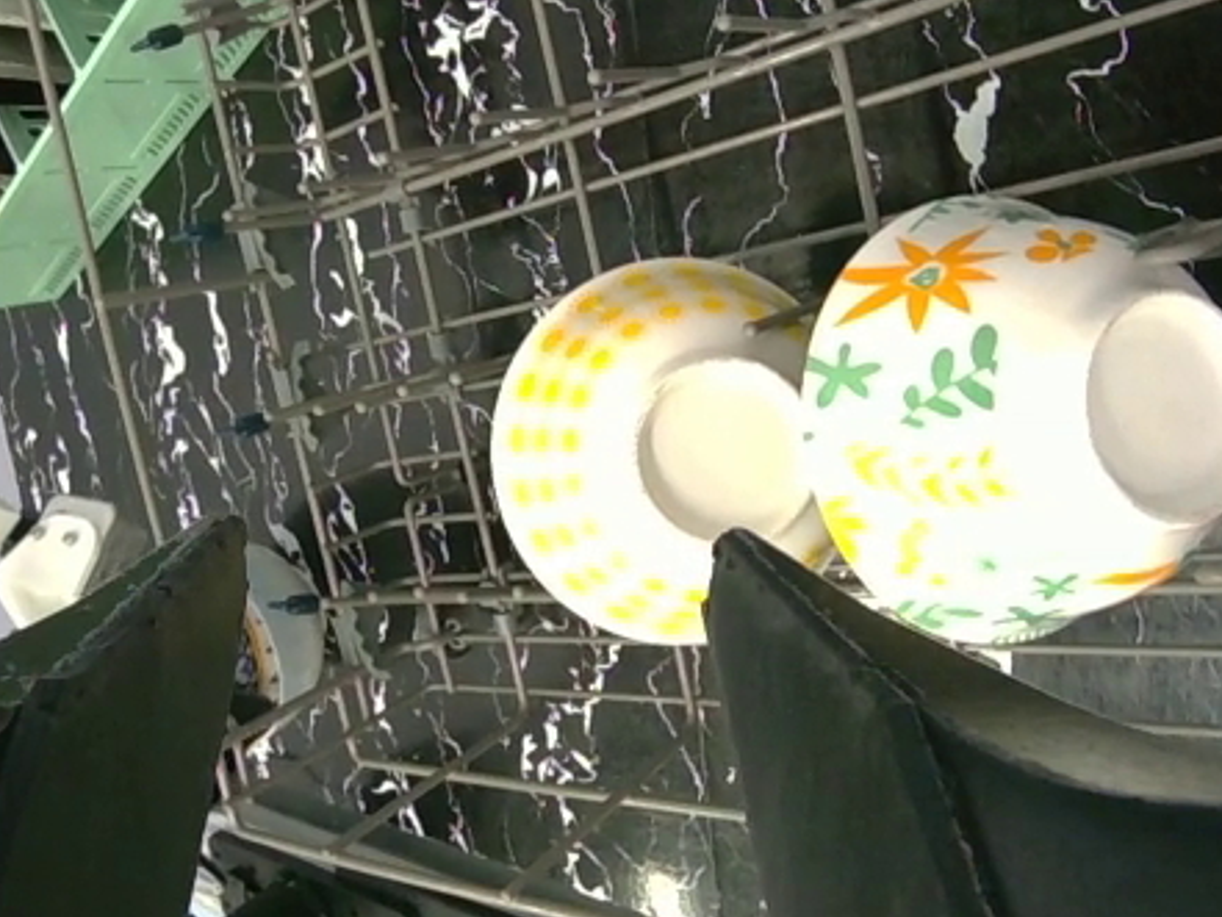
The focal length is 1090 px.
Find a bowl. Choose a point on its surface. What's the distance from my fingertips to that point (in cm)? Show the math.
Where the fingertips would meet: pixel (466, 549), depth ≈ 14.9 cm
Bowl: pixel (649, 408), depth ≈ 29.7 cm
Ahead = object depth - fingertip depth = 29.7 - 14.9 = 14.8 cm
Right of the fingertips ≈ 4.8 cm
Down from the fingertips ≈ -1.9 cm
Total distance = √(ahead² + right² + down²) = √(14.8² + 4.8² + (-1.9)²) = 15.7 cm
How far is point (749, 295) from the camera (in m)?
0.321
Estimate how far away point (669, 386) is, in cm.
29.8
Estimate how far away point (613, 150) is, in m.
0.450
